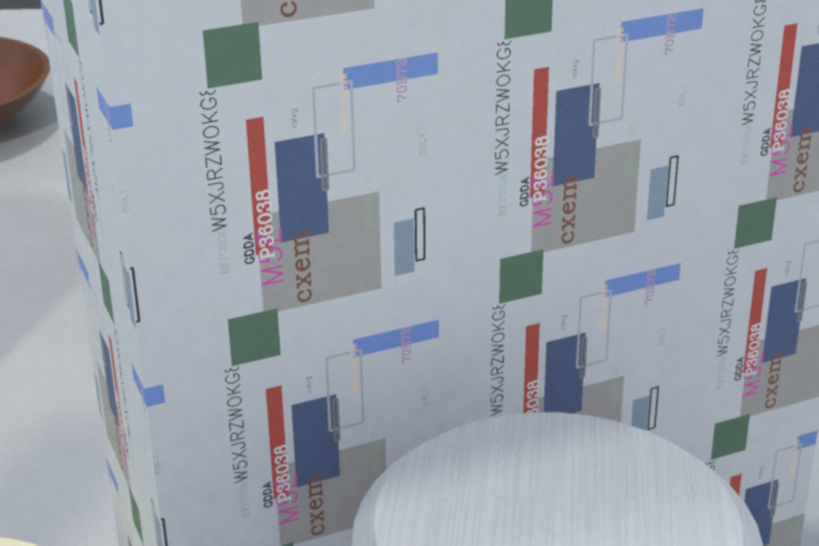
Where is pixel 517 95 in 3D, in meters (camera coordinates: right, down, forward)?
(0.022, -0.036, 0.291)

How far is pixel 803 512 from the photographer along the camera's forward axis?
387mm

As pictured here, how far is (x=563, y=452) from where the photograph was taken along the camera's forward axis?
0.278m

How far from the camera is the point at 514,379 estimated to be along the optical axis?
1.066 feet

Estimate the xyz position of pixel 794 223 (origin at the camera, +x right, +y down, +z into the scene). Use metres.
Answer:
(0.090, -0.011, 0.338)

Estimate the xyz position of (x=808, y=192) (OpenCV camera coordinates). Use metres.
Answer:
(0.092, -0.019, 0.335)

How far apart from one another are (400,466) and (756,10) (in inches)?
4.81

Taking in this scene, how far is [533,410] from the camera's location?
1.088 ft

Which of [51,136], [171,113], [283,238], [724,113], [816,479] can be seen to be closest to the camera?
[171,113]

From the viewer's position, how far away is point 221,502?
12.11 inches

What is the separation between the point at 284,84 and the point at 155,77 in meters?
0.025

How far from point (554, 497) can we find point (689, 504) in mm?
24

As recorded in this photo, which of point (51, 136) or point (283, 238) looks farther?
point (51, 136)

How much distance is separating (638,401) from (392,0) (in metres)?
0.124

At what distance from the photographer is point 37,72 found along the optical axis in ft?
2.307

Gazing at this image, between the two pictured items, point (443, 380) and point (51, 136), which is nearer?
point (443, 380)

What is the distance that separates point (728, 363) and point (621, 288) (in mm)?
42

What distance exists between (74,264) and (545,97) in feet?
1.062

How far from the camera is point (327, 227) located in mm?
287

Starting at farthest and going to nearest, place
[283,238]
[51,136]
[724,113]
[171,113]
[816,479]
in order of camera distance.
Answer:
[51,136] > [816,479] > [724,113] > [283,238] > [171,113]

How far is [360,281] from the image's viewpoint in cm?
29.6

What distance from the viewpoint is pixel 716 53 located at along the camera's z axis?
30.6cm

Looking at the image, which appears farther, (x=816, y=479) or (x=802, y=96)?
(x=816, y=479)
